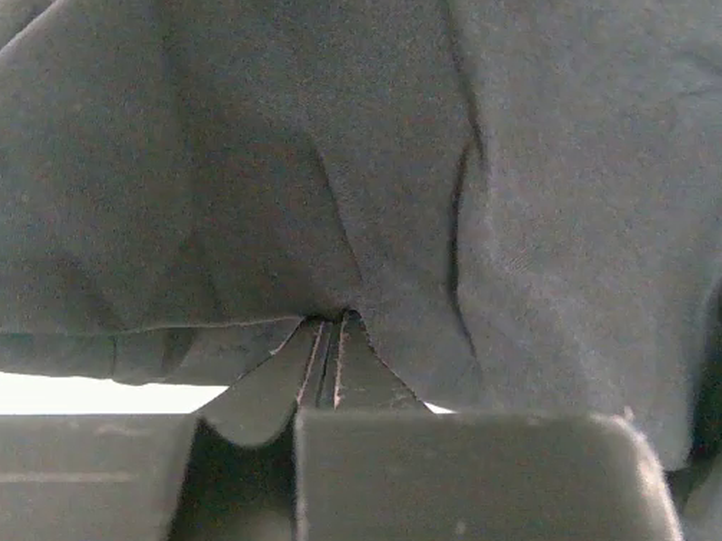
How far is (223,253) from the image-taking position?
143mm

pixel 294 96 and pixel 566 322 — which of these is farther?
pixel 566 322

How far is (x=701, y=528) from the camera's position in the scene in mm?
222

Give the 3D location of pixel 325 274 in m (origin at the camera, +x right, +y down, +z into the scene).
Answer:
(-0.009, 0.001, 0.145)

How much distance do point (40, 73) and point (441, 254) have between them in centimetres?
10.3

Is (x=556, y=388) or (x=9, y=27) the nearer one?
(x=9, y=27)

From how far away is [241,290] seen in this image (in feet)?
0.48

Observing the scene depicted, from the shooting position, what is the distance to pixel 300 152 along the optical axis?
0.13 metres

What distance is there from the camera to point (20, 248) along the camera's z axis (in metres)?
0.13

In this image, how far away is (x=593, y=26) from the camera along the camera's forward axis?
0.13 metres

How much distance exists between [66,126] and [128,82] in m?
0.02

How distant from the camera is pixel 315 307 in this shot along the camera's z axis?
0.15 m

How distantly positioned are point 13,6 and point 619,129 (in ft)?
0.48

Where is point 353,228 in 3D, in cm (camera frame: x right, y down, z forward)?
(-0.2, -1.1, 14.3)

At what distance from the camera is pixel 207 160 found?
133 millimetres

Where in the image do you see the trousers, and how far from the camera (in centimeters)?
[339, 125], 13.1 centimeters

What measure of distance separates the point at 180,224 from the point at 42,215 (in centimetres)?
3.0

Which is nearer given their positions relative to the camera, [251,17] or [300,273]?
[251,17]
